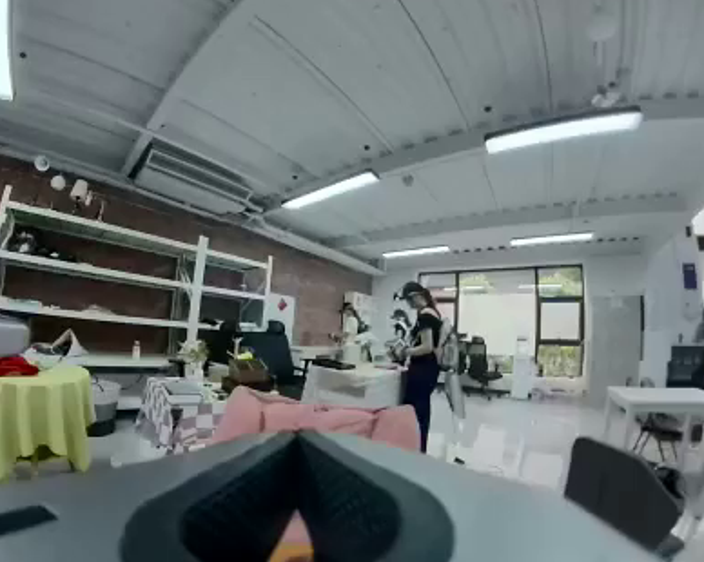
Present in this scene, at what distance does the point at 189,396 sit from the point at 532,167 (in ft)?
11.689

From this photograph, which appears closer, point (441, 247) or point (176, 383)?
point (176, 383)

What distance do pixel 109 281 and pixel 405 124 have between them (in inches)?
129.38

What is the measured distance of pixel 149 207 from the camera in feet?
8.521

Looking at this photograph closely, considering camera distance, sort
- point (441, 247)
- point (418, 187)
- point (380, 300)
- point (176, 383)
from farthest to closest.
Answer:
point (380, 300) → point (441, 247) → point (418, 187) → point (176, 383)

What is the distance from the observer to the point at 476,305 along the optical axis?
5.092 metres

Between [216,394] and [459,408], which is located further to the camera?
[459,408]

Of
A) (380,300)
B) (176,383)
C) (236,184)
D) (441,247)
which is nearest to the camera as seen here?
(176,383)

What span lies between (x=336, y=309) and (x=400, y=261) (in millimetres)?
1577

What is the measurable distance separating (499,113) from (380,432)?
2418mm

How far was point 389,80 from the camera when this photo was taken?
1.744 meters

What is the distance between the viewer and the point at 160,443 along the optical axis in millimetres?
1029

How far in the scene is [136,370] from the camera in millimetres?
2345

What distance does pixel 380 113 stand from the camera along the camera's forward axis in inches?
82.23

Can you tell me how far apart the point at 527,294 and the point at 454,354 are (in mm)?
3504

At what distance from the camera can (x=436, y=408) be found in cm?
385.6

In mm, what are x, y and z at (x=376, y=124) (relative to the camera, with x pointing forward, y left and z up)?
(2220, -244, 1349)

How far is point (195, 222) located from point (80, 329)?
1.852 m

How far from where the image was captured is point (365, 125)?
7.340ft

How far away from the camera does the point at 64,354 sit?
149.4 cm

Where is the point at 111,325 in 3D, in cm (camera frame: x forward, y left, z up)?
(219.4, 251.4, -46.5)

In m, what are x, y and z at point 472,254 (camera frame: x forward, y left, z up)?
(5.082, -2.271, 0.494)
